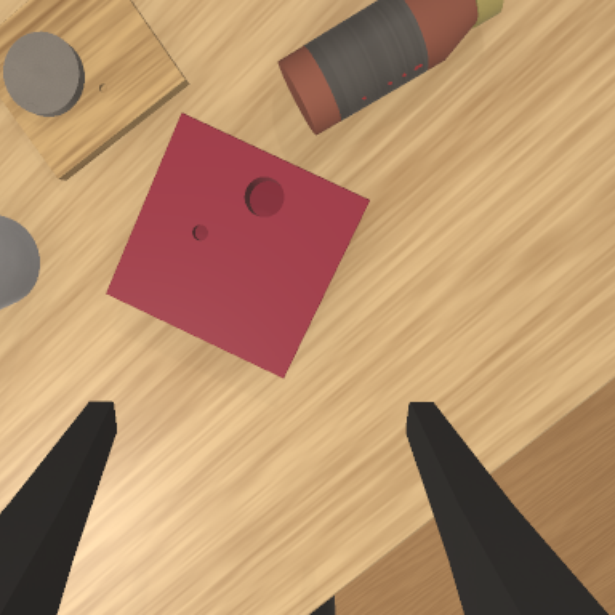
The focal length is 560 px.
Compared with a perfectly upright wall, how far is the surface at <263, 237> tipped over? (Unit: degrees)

90

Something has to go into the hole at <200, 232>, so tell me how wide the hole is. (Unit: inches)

0.3

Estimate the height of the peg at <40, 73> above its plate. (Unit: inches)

0.3

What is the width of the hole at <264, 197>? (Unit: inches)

0.8

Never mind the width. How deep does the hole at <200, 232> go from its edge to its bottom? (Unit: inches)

0.3

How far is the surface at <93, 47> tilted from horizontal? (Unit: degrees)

0

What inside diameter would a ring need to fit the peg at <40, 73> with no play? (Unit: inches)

1.8

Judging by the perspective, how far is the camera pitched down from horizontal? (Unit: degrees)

83

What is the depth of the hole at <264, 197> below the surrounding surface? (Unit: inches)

1.0

